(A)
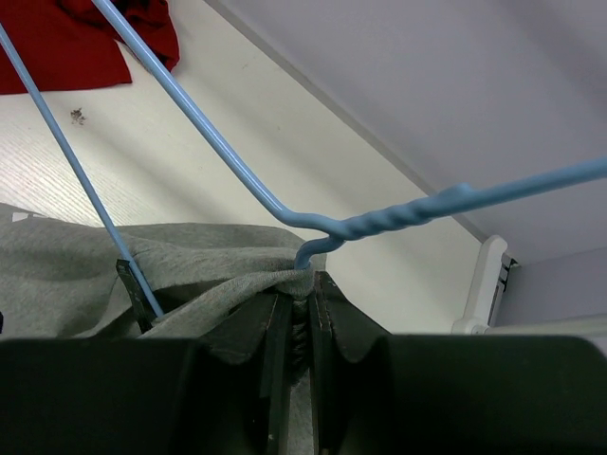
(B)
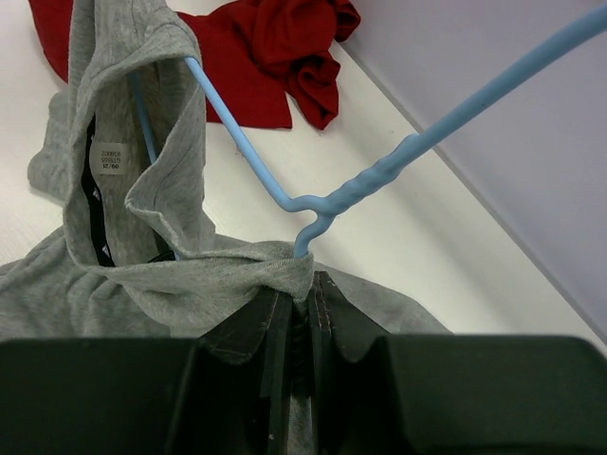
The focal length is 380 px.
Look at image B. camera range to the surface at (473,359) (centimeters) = 3.1
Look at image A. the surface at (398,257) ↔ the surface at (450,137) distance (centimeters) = 19.2
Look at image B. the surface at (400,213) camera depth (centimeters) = 48.9
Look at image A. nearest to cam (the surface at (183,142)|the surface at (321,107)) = surface at (183,142)
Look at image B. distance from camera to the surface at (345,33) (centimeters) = 54.9
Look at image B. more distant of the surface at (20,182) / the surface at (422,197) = surface at (422,197)
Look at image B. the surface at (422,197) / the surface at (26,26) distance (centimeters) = 51.3
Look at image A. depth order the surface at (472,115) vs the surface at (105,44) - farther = surface at (472,115)
